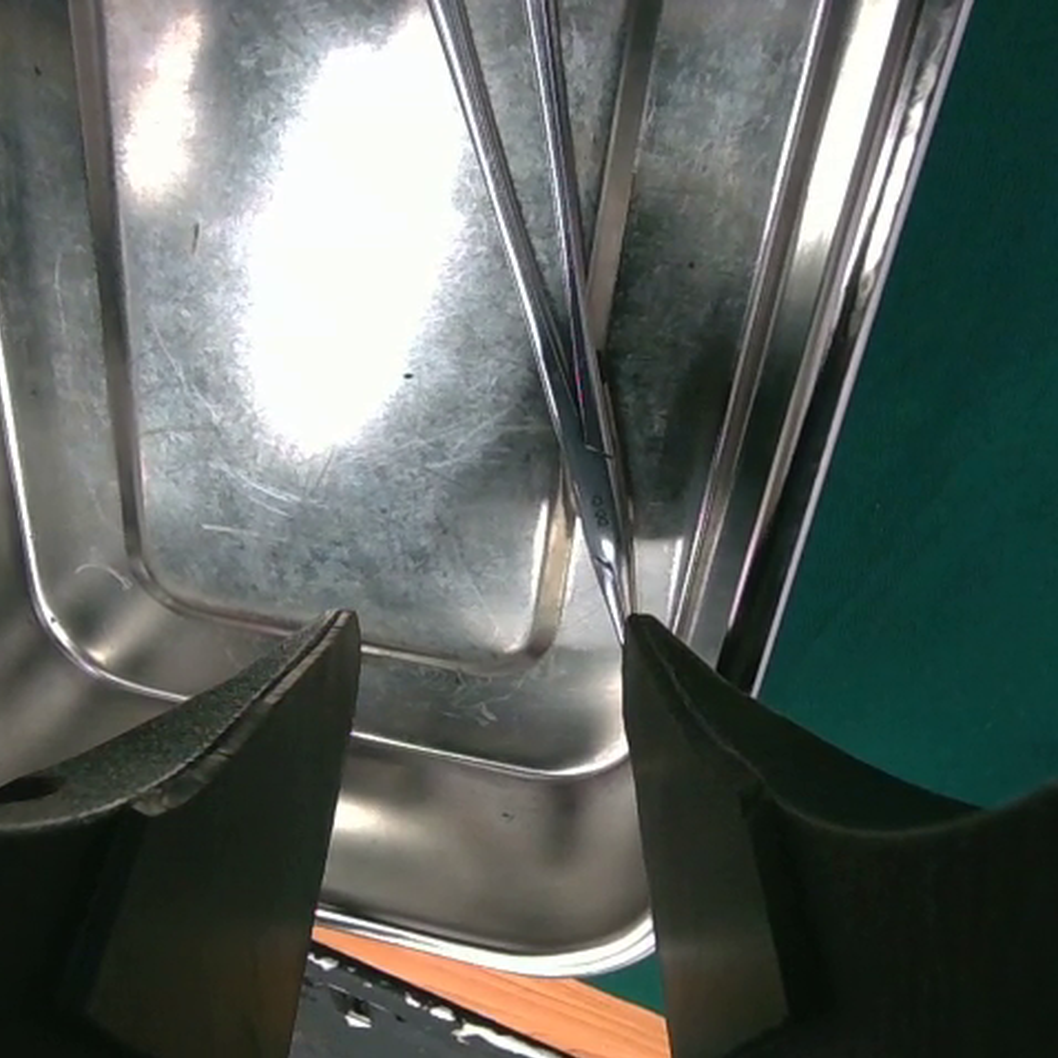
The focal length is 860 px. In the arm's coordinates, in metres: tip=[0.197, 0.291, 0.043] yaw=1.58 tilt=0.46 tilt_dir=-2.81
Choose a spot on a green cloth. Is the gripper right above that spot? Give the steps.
Green cloth: pixel (1014, 596)
Going straight down, the gripper lands at: (513, 566)
Gap right in the image ≈ 0.095 m
Gap up in the image ≈ 0.002 m
Image right, in the arm's axes = (cos(yaw), sin(yaw)) = (cos(1.58), sin(1.58)) = (-0.009, 1.000)
Image up, in the arm's axes = (-sin(yaw), cos(yaw)) = (-1.000, -0.009)
Move = gap right × image right + gap up × image up = 0.095 × (-0.009, 1.000) + 0.002 × (-1.000, -0.009) = (-0.003, 0.095) m
Target = tip + move = (0.197, 0.291) + (-0.003, 0.095) = (0.194, 0.386) m
Distance to move = √((-0.003)² + 0.095²) = 0.095 m
Lined up (within 0.02 m)? 0.095 ≥ 0.02, so no
